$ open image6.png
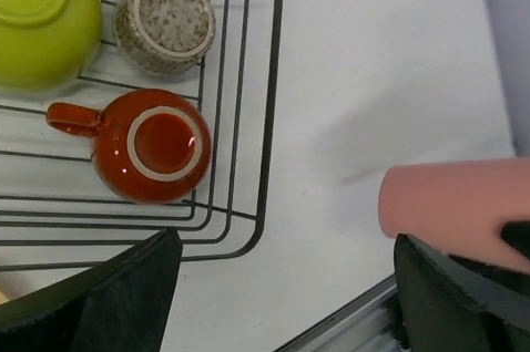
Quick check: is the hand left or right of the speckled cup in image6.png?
Right.
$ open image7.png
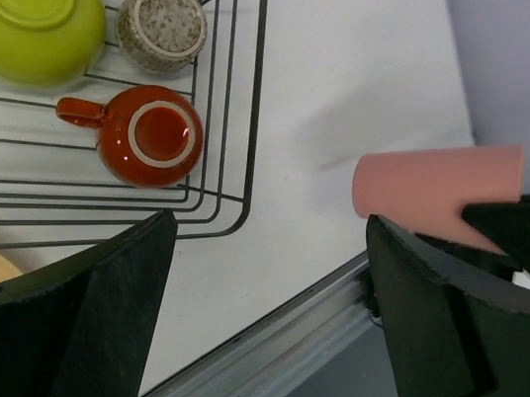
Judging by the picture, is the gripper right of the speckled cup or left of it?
Right.
